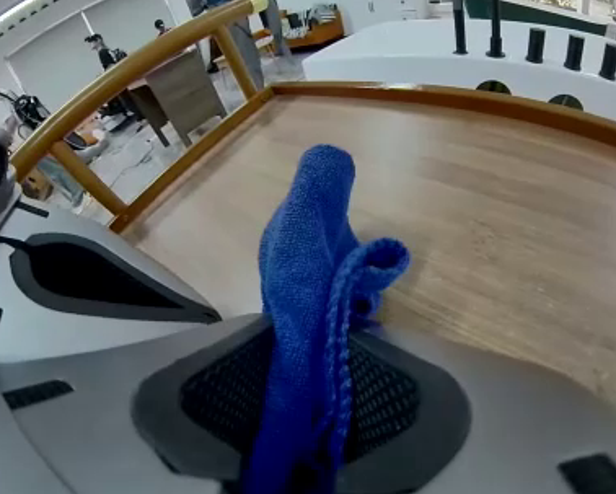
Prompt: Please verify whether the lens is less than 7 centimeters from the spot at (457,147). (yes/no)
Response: no

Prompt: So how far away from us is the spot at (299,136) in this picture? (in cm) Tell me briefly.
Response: 22.3 centimeters.

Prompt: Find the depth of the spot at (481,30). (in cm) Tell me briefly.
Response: About 56.4 centimeters.

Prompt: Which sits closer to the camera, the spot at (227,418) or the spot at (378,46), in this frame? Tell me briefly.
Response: The spot at (227,418) sits closer.

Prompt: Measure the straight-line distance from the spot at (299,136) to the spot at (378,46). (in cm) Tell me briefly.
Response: I get 79.7 centimeters.

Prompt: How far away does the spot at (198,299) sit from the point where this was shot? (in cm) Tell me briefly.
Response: I'd estimate 11.7 centimeters.

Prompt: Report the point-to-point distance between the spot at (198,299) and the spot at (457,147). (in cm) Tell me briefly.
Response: It's about 18.9 centimeters.

